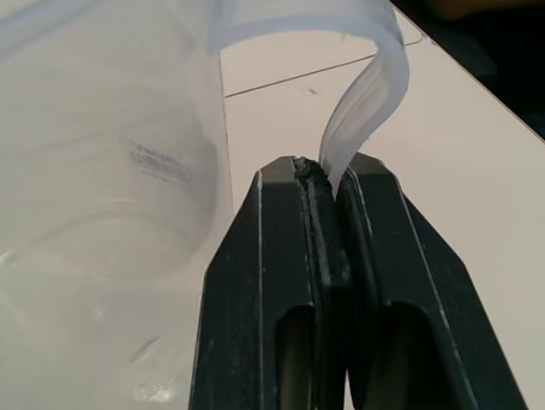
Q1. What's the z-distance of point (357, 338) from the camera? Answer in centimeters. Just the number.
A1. 6.1

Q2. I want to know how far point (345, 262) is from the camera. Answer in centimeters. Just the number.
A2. 6.2

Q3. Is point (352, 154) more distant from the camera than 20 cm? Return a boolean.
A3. False

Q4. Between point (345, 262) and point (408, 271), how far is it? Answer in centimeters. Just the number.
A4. 0.8

